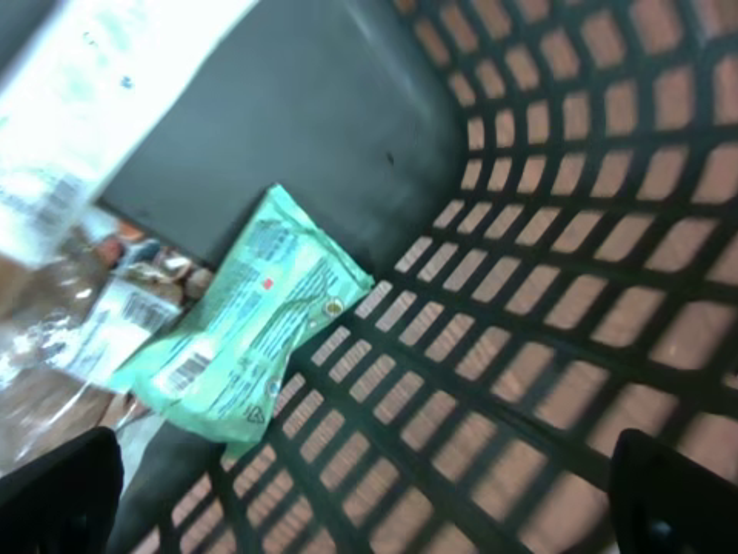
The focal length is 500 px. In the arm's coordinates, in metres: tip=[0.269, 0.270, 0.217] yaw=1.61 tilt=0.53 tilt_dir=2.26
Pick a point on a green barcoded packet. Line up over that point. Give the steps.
Green barcoded packet: at (255, 314)
Spot straight below the gripper: (210, 299)
Offset right in the image ≈ 0.022 m
Offset up in the image ≈ -0.008 m
Image right, in the arm's axes = (cos(yaw), sin(yaw)) = (cos(1.61), sin(1.61)) = (-0.039, 0.999)
Image up, in the arm's axes = (-sin(yaw), cos(yaw)) = (-0.999, -0.039)
Move = offset right × image right + offset up × image up = 0.022 × (-0.039, 0.999) + (-0.008) × (-0.999, -0.039) = (0.007, 0.022) m
Goal = tip + move = (0.269, 0.270) + (0.007, 0.022) = (0.276, 0.292) m
Length of the move = √(0.007² + 0.022²) = 0.023 m
Lined up to begin with (within 0.02 m)? 0.023 ≥ 0.02, so no
